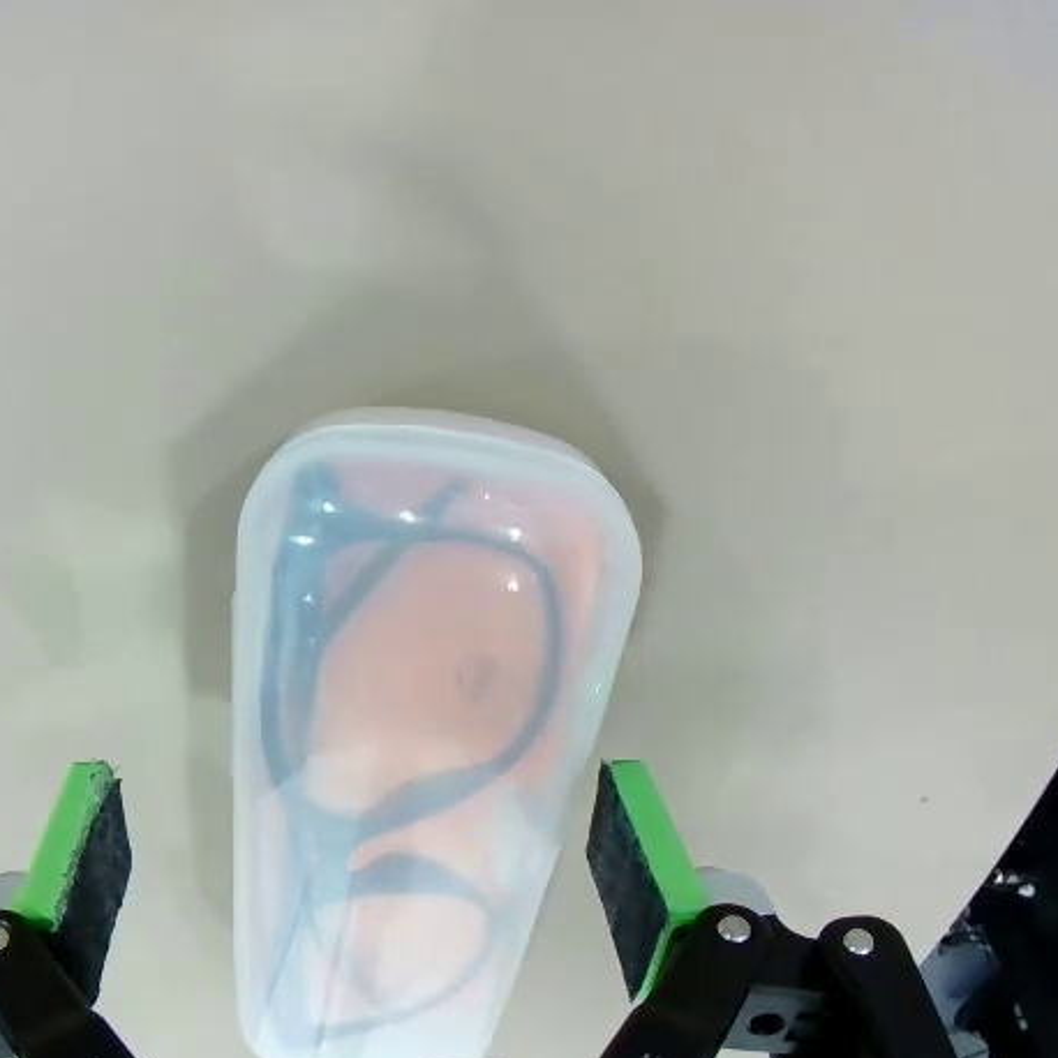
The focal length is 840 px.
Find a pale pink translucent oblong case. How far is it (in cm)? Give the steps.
Location: (428, 740)
Edge pixels: (233, 733), (590, 755)
Span in pixels = √((590 − 233)² + (755 − 733)²) = 358 px
Actual span ≈ 6.8 cm
Distance = focal length × actual span ÷ span in pixels = 840 × 6.8 ÷ 358 = 16.0 cm
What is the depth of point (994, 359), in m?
0.12
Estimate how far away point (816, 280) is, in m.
0.12
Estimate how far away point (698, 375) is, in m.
0.13
